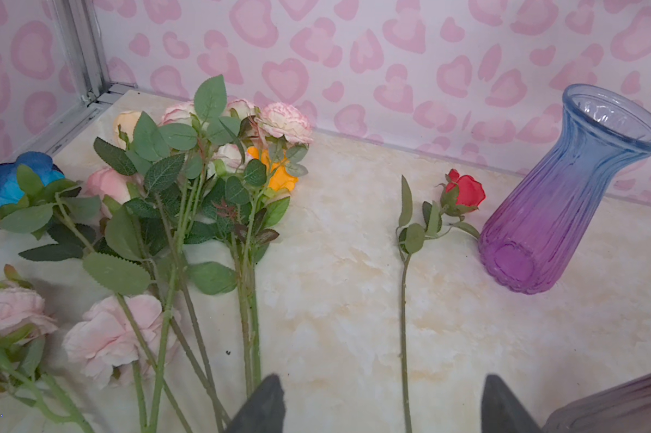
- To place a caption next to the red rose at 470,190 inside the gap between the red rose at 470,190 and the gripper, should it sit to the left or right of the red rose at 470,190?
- left
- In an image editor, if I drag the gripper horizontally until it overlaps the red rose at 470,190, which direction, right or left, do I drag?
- right
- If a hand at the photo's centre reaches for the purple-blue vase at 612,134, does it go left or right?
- right
